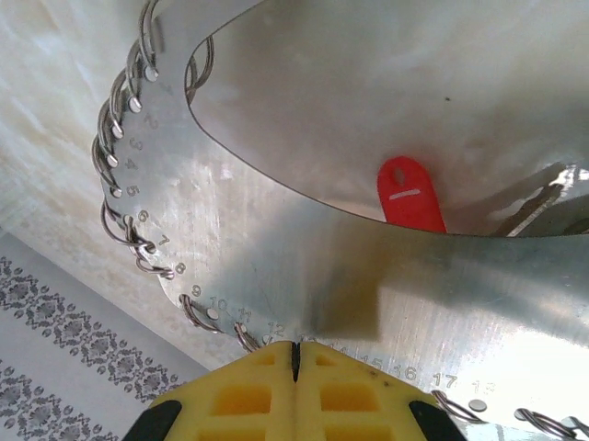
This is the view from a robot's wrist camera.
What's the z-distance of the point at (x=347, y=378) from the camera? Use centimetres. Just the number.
7.2
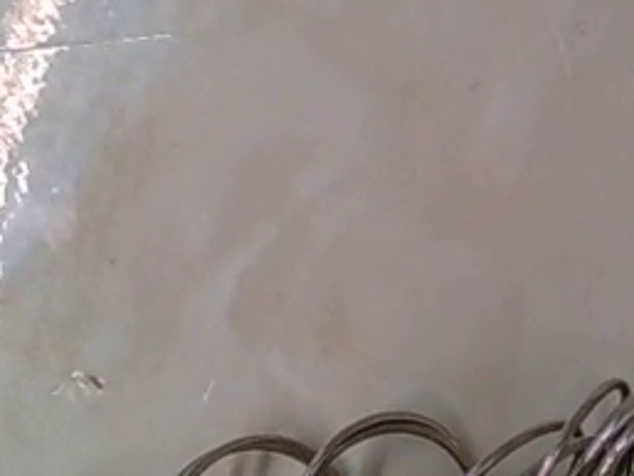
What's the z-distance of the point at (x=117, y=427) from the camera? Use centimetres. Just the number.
11.1
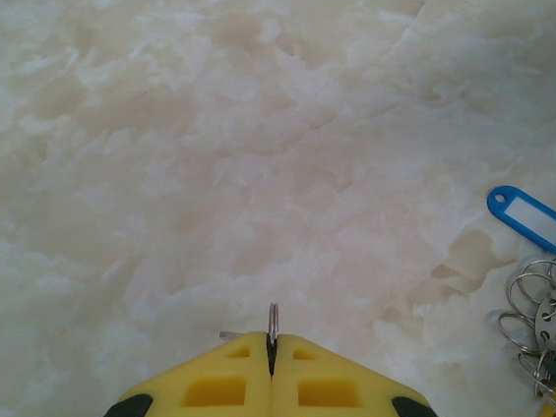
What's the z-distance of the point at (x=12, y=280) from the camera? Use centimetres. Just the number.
20.8
